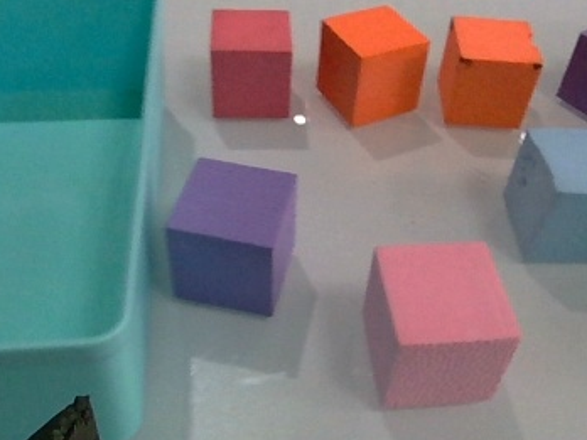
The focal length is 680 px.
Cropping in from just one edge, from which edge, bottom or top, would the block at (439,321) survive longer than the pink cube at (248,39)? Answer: top
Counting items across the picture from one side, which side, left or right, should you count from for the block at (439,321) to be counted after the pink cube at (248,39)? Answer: left
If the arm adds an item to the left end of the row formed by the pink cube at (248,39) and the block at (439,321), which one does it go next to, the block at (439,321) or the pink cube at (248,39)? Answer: the pink cube
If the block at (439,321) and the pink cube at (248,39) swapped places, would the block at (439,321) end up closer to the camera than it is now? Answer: no
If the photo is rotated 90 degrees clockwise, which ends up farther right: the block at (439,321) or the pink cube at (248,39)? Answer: the pink cube
